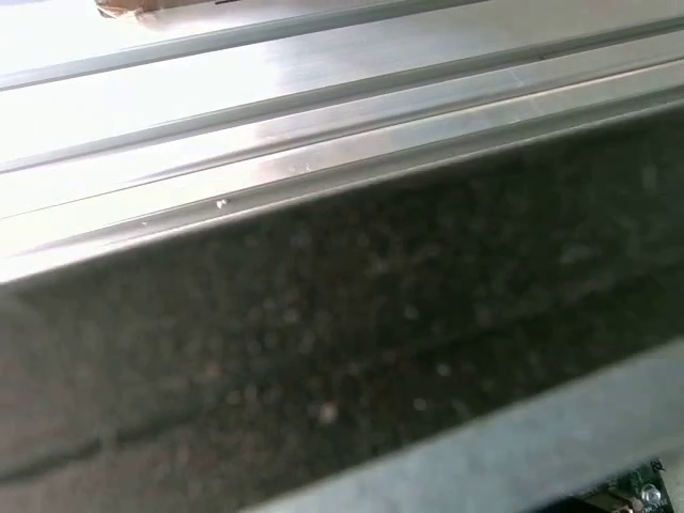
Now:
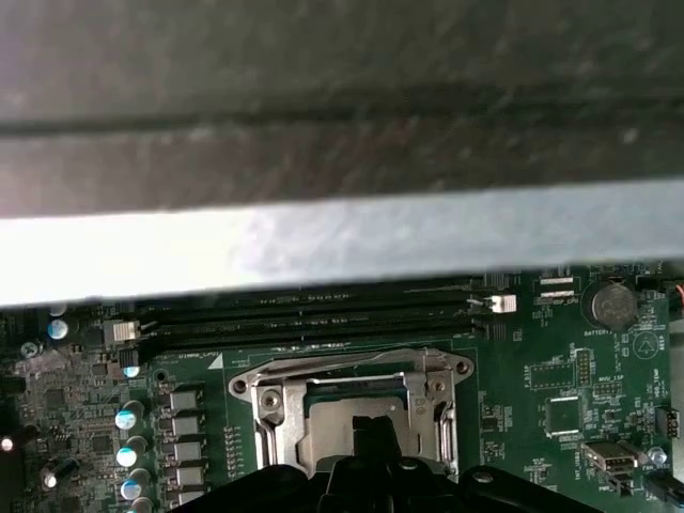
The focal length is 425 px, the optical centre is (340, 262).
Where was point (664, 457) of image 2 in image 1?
[658, 495]
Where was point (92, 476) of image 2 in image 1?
out of view
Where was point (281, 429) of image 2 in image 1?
out of view
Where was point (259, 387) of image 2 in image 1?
out of view
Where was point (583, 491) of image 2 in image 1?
out of view
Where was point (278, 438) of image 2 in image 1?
out of view
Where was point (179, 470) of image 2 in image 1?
out of view
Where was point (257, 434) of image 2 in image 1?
out of view
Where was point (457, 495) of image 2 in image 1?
out of view
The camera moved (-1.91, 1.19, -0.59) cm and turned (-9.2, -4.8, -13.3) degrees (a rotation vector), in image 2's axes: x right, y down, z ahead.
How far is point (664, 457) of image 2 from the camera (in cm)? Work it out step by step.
In image 1: (658, 495)
Lens distortion: small
Corrected for the turn = (658, 495) rotated by (9.2, 4.8, 13.3) degrees = (631, 491)
Shift in y = 491 - 457 = 34 px
Pixels from centre = 491 - 262 = 229 px
Depth = (focal length · move down - pixels from centre · move ahead) / shift = (425 · 1.19 - 229 · (-0.59)) / 34 = (505.75 - (-135.11)) / 34 = 640.86 / 34 = 18.8 cm
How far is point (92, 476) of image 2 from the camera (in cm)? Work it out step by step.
In image 1: out of view, so can't triangulate
Estimated depth ≈ 17.3 cm
